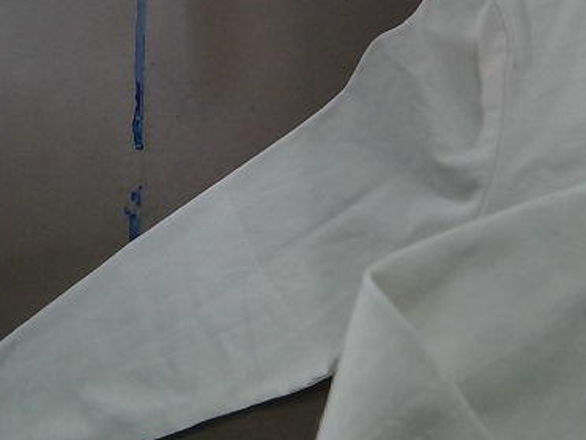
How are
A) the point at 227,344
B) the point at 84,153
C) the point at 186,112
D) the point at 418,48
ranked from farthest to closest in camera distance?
the point at 84,153, the point at 186,112, the point at 227,344, the point at 418,48

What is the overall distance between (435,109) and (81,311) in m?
0.295

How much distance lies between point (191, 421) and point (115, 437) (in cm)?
6.7

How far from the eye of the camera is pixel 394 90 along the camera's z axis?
42.0cm

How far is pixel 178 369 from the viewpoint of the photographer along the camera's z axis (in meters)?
0.470

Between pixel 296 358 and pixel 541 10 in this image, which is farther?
pixel 296 358

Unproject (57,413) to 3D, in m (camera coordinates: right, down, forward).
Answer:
(-0.170, 0.140, 0.521)

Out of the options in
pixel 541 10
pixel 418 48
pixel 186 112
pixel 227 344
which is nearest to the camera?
pixel 541 10

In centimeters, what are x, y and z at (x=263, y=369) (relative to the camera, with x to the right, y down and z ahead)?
(-1.8, 8.8, 43.5)

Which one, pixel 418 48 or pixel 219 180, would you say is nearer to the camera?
pixel 418 48

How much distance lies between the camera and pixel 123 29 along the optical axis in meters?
0.563

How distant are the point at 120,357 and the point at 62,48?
273mm

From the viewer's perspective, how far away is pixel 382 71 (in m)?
0.426

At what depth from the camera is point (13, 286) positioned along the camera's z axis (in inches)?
22.84

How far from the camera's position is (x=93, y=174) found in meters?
0.551

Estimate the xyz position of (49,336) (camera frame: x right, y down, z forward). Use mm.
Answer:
(-184, 88, 543)

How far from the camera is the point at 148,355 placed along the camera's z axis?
487mm

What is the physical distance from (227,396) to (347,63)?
0.215m

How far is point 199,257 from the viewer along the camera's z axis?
0.478m

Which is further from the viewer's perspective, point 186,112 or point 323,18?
point 186,112

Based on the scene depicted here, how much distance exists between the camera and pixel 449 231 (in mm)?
371

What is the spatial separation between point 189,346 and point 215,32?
0.713ft

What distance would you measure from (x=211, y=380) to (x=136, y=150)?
0.593ft
